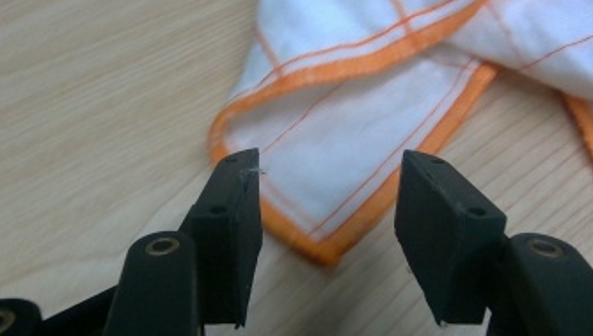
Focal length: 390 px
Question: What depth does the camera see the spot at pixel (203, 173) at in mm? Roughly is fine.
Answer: 139

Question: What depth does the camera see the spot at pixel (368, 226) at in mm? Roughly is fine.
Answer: 125

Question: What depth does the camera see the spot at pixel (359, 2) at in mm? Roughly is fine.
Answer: 130

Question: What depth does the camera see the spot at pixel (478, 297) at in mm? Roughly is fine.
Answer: 76

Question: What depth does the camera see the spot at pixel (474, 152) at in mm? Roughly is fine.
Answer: 135

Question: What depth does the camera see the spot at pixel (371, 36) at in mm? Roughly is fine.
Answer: 128

